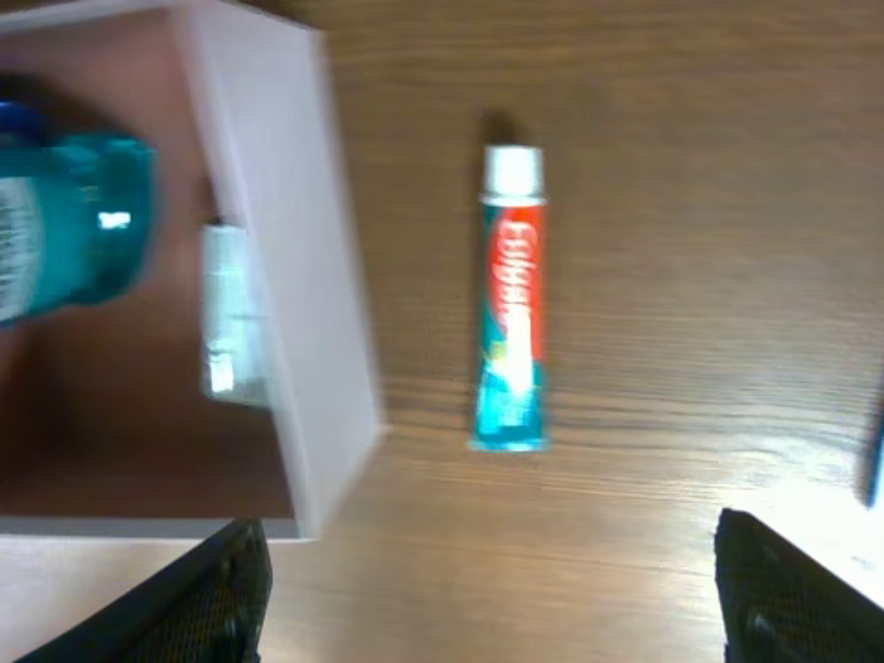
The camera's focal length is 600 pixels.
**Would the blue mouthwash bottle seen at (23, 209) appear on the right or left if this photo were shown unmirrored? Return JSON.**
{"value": "left"}

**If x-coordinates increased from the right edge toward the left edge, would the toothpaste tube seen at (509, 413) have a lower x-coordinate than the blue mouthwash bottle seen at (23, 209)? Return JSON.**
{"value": "yes"}

